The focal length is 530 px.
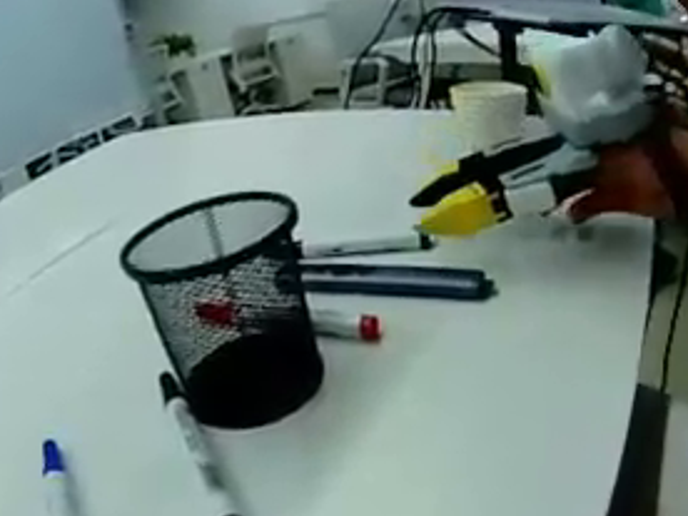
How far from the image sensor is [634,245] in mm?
374

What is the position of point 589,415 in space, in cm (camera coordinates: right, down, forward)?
(12.3, 7.1, 23.1)

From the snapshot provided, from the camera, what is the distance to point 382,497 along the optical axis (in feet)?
0.684

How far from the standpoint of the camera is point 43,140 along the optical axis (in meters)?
1.263

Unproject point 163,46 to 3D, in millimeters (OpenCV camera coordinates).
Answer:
(-1371, -1779, 3821)

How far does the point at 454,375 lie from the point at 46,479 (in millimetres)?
227

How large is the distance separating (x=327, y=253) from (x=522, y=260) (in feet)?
0.492

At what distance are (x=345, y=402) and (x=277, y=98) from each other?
498.3 cm

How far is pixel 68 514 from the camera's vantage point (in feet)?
0.673

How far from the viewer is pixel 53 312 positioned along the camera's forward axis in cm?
43.0

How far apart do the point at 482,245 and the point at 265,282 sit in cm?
21.8

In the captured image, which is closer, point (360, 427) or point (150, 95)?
point (360, 427)

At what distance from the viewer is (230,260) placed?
0.710ft

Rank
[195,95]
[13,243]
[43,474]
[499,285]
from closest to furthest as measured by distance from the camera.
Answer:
[43,474]
[499,285]
[13,243]
[195,95]

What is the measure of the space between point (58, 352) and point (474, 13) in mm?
718

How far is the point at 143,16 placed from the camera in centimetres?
540.1

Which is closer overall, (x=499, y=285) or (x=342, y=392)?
(x=342, y=392)

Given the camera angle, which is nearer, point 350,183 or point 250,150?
point 350,183

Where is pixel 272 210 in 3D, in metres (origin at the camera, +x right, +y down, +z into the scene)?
(-0.036, -0.025, 0.271)

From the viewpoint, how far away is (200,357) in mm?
240

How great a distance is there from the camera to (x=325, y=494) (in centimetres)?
21.4

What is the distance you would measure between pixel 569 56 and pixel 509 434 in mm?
242

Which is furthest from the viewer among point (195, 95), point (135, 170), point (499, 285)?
point (195, 95)
